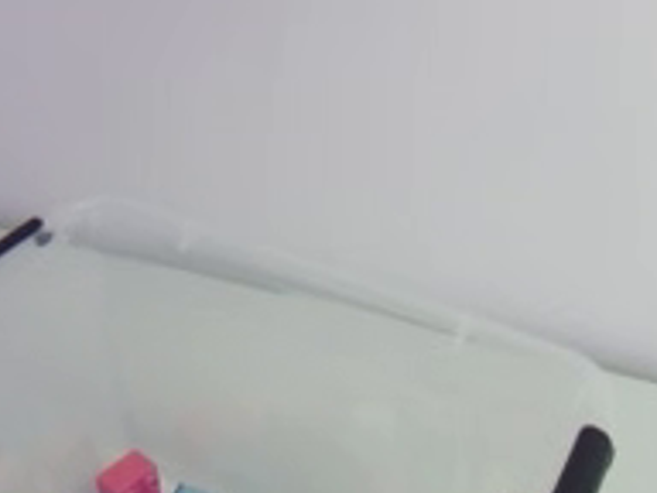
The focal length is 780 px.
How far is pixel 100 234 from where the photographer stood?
0.395m

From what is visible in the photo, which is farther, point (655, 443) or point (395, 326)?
point (655, 443)

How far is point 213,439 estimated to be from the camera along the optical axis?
16.37 inches

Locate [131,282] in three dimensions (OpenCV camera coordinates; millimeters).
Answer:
(-103, 18, 401)

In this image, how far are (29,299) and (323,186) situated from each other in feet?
0.879

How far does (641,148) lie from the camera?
0.484 meters

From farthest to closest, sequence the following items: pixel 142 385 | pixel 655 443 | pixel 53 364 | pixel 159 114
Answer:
pixel 159 114 → pixel 655 443 → pixel 142 385 → pixel 53 364

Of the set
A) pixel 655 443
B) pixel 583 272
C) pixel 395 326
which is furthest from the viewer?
pixel 583 272

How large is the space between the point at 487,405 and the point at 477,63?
258mm

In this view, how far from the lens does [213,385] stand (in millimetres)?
399

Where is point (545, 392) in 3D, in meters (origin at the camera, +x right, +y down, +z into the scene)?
(0.089, 0.058, 0.305)

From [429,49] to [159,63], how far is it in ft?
0.677

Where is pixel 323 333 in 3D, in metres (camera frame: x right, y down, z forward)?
(-0.002, 0.040, 0.354)

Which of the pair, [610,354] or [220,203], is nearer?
[610,354]

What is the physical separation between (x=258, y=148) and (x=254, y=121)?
0.072 feet

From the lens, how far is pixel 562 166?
0.510 meters

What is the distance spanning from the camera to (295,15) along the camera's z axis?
0.520 m

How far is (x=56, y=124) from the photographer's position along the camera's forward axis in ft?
2.076

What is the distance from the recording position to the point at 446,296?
0.591 meters

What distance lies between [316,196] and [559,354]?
315 mm

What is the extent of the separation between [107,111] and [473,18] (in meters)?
0.301

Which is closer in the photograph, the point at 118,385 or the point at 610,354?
the point at 118,385

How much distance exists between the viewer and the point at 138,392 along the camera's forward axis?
0.429 m
